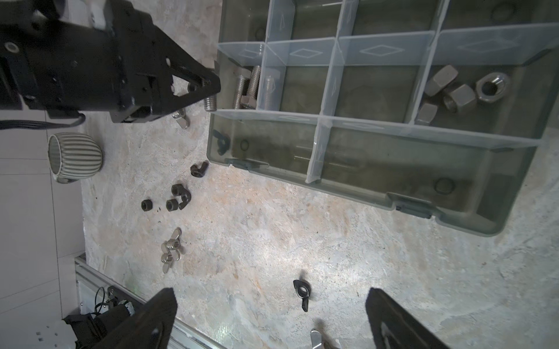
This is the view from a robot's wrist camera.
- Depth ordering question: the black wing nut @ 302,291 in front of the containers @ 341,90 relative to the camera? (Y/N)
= N
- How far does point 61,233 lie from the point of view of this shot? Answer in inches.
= 23.0
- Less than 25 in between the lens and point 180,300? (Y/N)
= Y
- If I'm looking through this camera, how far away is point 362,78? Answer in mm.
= 216
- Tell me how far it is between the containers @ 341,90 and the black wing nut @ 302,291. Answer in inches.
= 9.7
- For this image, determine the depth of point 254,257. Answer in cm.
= 30.7
